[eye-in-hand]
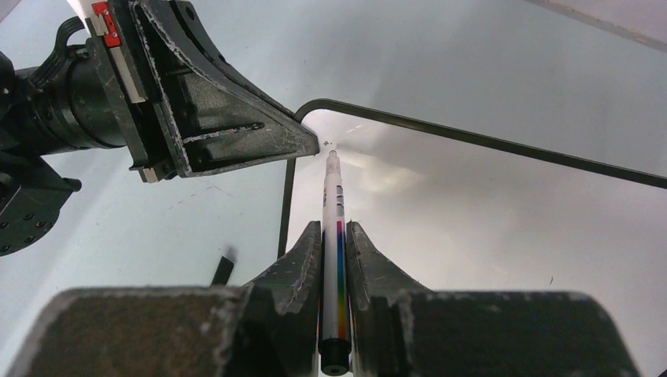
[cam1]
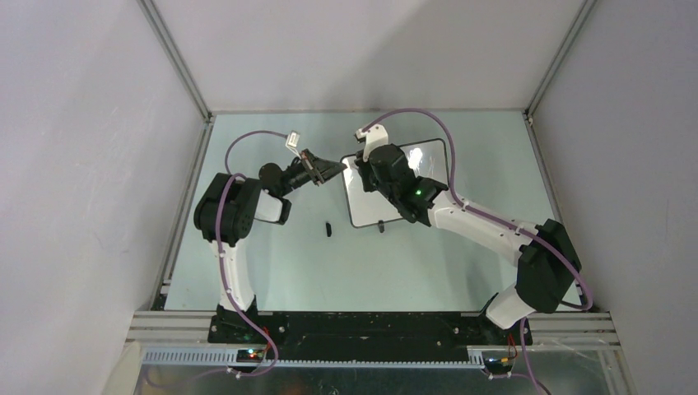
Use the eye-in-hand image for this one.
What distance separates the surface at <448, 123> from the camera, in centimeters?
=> 37.9 centimetres
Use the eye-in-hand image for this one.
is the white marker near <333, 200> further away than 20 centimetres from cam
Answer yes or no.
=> no
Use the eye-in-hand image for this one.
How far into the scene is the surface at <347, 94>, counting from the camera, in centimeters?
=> 39.5 centimetres
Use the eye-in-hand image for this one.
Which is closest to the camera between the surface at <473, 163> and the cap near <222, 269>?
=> the surface at <473, 163>
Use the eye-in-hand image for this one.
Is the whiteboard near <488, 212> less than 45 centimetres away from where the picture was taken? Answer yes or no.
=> yes
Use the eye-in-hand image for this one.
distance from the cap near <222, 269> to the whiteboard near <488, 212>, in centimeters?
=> 25.2 centimetres
